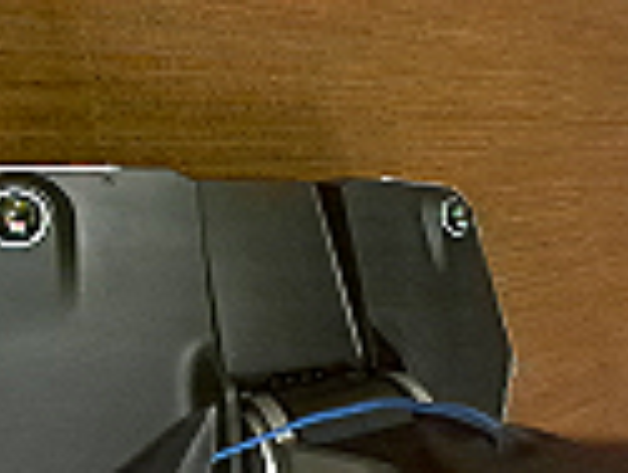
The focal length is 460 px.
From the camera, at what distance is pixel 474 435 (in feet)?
1.232

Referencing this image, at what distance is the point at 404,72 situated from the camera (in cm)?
101.8

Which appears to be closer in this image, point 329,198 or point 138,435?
point 138,435

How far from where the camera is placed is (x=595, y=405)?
46.77 inches

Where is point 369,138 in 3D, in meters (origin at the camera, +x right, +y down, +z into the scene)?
(0.114, -0.206, 0.969)

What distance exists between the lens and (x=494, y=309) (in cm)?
66.5

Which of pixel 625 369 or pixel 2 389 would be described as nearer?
pixel 2 389

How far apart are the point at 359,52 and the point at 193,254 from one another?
2.242 feet

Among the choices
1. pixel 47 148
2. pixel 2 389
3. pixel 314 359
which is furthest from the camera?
pixel 47 148

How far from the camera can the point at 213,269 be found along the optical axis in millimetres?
516

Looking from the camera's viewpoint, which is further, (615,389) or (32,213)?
(615,389)

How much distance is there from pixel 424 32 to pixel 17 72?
820 mm

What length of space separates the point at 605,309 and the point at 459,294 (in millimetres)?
824

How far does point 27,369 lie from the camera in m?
0.384

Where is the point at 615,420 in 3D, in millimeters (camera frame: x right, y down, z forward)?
(765, 468, 1223)

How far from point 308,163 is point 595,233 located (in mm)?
826

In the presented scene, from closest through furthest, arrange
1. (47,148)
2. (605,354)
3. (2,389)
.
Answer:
(2,389), (47,148), (605,354)

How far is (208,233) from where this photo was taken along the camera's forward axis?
1.742 feet

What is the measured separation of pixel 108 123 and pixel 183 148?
0.131 m

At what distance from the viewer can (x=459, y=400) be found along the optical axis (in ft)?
1.940

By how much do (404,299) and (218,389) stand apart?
0.862ft

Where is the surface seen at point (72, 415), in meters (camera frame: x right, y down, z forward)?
(-0.214, 0.159, 0.391)

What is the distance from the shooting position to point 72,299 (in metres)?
0.412
